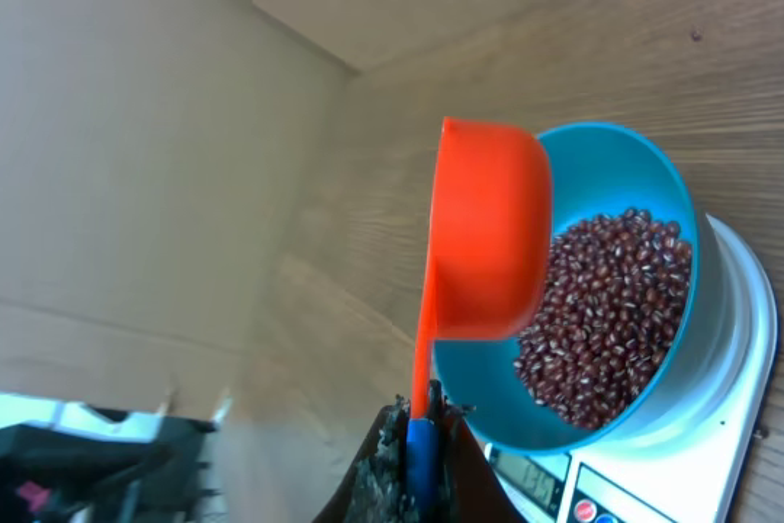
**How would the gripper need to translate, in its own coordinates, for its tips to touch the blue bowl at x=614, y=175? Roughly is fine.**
You'd move 10 centimeters to the right, 1 centimeter up and 19 centimeters forward.

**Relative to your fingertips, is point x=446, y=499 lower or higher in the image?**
In the image, point x=446, y=499 appears lower than the fingertips.

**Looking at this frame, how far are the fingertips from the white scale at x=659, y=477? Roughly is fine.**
The fingertips are 20 centimeters from the white scale.

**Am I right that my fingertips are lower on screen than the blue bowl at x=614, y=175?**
Yes.

